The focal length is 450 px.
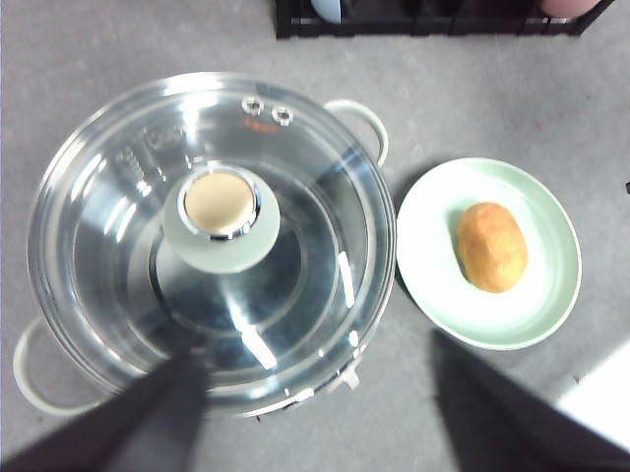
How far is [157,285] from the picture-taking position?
39.0 centimetres

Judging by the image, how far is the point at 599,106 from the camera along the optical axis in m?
0.575

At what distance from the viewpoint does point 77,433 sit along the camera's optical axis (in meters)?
0.077

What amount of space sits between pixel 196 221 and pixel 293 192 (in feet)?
0.595

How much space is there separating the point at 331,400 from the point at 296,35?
0.407 m

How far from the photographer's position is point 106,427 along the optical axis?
78mm

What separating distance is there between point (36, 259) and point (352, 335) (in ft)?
0.692

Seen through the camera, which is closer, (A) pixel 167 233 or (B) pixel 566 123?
(A) pixel 167 233

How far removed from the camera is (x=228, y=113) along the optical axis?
0.325m

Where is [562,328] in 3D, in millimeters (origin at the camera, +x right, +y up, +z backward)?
(249, -100, -478)

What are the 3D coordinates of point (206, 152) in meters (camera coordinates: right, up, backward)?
(-0.102, 0.069, -0.376)

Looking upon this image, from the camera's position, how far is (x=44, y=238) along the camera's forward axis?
293mm

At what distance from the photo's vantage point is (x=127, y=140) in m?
0.327

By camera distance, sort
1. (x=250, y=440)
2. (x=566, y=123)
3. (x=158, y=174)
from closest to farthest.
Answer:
1. (x=158, y=174)
2. (x=250, y=440)
3. (x=566, y=123)

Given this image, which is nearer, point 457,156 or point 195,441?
point 195,441

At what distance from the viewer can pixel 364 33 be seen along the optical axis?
0.547 m

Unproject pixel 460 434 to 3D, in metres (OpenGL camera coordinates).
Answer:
(0.031, -0.046, -0.104)

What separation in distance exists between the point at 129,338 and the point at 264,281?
12.4 cm

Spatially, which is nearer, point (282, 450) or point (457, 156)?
point (282, 450)

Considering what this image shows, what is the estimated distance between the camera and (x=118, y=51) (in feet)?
1.604

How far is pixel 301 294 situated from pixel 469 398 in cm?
31.9

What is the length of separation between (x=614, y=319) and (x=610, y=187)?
16.1 cm

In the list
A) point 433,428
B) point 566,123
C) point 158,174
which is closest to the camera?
point 158,174
